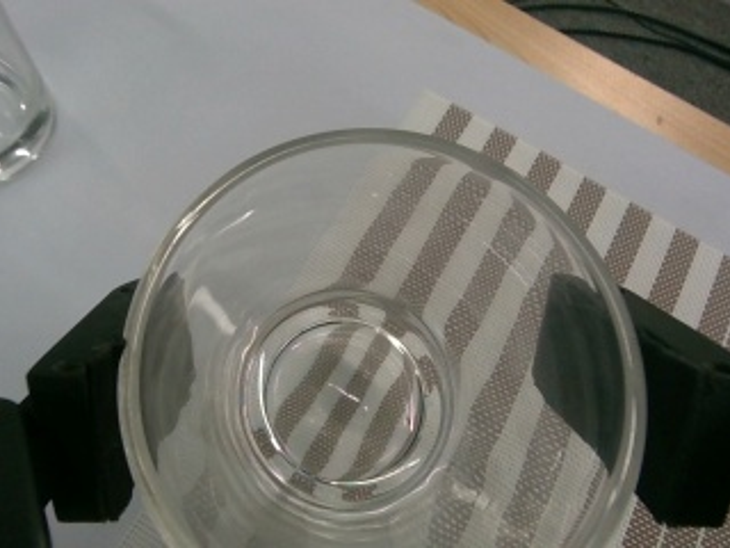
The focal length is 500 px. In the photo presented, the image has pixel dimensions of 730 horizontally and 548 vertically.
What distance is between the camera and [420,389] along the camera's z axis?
7.16 inches

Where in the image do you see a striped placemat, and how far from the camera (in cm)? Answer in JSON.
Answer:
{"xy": [603, 229], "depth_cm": 22.3}

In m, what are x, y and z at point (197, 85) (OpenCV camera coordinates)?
(-0.074, -0.084, 0.213)

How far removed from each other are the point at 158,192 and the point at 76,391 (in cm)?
14.6

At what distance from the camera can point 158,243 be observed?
0.617 feet

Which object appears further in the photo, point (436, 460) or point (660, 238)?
point (660, 238)

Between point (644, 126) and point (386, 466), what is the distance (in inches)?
8.50

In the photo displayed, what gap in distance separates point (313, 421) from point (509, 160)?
14.0 cm

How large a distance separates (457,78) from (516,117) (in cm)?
3.3

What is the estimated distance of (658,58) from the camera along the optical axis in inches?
44.97

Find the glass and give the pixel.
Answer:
(338, 396)

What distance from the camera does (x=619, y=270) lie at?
21.8 centimetres

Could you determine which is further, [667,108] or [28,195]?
[667,108]

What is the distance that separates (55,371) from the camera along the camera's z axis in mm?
65

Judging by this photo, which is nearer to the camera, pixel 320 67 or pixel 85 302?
pixel 85 302

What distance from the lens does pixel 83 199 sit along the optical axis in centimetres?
18.9

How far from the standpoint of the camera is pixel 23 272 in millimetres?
176

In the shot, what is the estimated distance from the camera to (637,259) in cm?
22.1

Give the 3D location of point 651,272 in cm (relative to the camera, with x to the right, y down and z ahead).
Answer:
(12.0, -0.1, 22.0)
